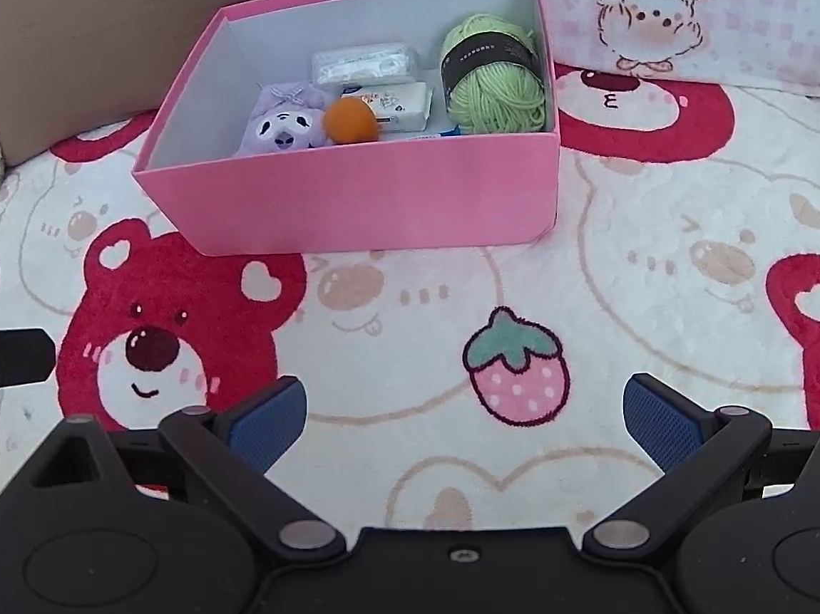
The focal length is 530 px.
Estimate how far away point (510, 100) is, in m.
0.367
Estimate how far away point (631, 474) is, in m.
0.277
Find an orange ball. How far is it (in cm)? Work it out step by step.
Position in the image: (347, 120)
Opposite edges: (322, 122), (375, 117)
Apparent size = sqrt((375 - 322)^2 + (122 - 117)^2) = 53 px
Physical size ≈ 4.3 cm
Distance = focal length * physical size / apparent size = 530 * 4.3 / 53 = 43.0 cm
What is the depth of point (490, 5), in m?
0.415
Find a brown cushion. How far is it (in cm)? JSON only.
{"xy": [90, 27], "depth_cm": 41.8}
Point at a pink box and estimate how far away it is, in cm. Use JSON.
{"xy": [462, 191], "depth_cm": 32.3}
